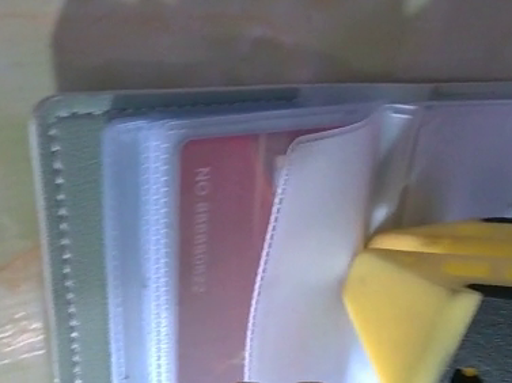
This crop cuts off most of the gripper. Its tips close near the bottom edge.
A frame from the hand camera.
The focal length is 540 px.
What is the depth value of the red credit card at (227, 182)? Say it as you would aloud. four inches
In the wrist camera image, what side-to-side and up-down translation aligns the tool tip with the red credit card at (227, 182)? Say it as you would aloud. left by zero inches, up by one inch
